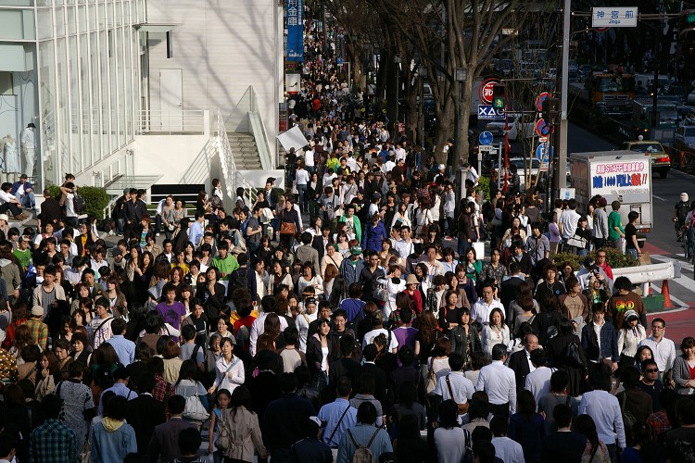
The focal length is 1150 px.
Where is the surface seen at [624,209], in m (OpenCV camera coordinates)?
(6.27, -0.49, 26.19)

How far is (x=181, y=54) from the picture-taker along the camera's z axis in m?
37.2

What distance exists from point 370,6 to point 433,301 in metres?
37.1

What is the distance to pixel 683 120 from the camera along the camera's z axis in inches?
2142

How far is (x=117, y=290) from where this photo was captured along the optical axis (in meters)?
14.5

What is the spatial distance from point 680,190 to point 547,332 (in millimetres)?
27930

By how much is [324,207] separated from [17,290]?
33.7 feet

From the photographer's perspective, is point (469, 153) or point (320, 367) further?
point (469, 153)

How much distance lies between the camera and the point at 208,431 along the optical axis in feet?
40.1

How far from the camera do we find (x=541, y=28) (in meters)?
48.9

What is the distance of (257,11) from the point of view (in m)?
37.2

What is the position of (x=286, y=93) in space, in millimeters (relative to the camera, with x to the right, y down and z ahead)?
(-2971, -6780, 56500)

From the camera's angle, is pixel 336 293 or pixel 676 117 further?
pixel 676 117

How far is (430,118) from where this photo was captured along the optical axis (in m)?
56.5

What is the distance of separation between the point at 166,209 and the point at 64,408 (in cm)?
1123

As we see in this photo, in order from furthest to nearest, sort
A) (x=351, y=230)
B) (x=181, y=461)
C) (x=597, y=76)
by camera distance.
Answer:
(x=597, y=76) → (x=351, y=230) → (x=181, y=461)

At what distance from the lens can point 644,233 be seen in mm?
27172

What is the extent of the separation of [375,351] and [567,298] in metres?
3.70

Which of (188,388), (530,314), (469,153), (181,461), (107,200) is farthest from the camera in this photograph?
(469,153)

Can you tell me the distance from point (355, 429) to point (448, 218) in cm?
1582

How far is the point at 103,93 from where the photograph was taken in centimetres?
3061

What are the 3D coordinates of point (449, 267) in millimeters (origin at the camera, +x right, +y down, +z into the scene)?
(1469, 512, 16562)
